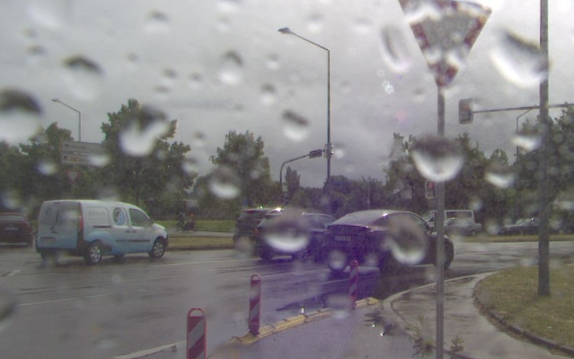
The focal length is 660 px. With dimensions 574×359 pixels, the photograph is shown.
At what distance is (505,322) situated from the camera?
28.9 ft

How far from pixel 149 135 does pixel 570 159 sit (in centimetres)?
3425

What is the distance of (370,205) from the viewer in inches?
2238

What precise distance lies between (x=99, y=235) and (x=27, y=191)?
142 feet

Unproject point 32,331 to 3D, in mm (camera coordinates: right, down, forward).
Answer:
(-3163, 1841, 8517)

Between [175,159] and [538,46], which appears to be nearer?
[538,46]

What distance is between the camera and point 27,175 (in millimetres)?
57407

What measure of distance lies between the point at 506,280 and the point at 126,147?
41520 millimetres

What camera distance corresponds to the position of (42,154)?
56591mm

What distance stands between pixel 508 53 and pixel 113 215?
54.6 ft

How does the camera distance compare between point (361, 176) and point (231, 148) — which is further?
point (231, 148)

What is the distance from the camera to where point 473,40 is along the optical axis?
5.34 m

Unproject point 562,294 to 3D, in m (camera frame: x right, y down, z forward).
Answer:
(5.20, 2.07, 11.99)

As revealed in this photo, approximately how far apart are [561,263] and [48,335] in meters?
15.7

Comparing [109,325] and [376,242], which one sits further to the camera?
[376,242]

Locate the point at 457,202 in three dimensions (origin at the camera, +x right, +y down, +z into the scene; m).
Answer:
(16.40, 2.08, 62.33)

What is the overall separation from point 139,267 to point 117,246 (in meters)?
2.44

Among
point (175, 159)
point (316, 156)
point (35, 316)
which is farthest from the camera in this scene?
point (175, 159)

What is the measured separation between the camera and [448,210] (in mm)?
58112

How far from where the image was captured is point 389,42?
530 cm

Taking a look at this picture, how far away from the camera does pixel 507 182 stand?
52629 mm

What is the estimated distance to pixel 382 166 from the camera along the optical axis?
55.9 metres

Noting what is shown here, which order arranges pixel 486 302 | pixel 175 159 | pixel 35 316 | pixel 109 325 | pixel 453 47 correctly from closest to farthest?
1. pixel 453 47
2. pixel 109 325
3. pixel 35 316
4. pixel 486 302
5. pixel 175 159
